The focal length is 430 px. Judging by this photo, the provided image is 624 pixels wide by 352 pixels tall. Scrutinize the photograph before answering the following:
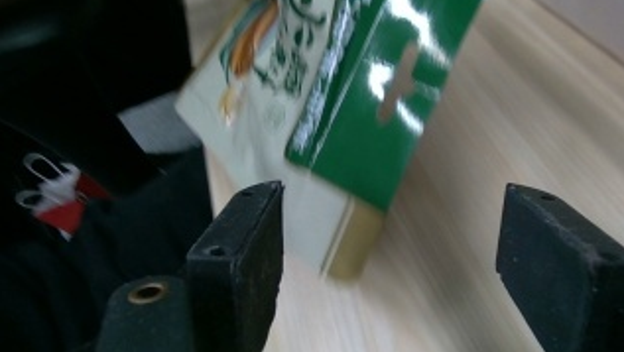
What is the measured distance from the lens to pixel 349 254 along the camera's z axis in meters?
0.152

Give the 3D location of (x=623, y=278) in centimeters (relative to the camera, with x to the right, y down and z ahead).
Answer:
(4.9, 1.6, 6.3)

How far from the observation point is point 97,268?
1.029ft

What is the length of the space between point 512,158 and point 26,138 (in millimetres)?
1187

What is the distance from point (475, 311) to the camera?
0.141m

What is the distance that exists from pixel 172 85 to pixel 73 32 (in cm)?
98.1

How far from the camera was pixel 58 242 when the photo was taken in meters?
0.349

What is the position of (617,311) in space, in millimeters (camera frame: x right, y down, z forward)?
(49, 22, 64)

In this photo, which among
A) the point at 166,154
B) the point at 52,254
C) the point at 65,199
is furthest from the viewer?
the point at 166,154

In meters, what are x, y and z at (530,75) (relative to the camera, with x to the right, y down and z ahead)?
(0.095, -0.044, 0.178)

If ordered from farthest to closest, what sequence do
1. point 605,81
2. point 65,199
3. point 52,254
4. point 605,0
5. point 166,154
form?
point 166,154 > point 65,199 > point 52,254 > point 605,81 > point 605,0

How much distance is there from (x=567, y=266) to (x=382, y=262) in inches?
3.96

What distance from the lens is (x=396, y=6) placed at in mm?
132

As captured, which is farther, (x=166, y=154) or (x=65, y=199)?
(x=166, y=154)

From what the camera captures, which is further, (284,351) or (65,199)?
(65,199)

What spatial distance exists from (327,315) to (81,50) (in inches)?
12.40

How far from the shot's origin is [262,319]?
0.082 metres

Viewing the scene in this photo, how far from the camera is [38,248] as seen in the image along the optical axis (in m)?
0.336

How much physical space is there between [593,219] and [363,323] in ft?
0.294

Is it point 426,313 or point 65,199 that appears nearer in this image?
point 426,313

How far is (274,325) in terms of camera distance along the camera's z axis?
0.585 ft

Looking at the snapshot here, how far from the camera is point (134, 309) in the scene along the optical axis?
0.064 meters
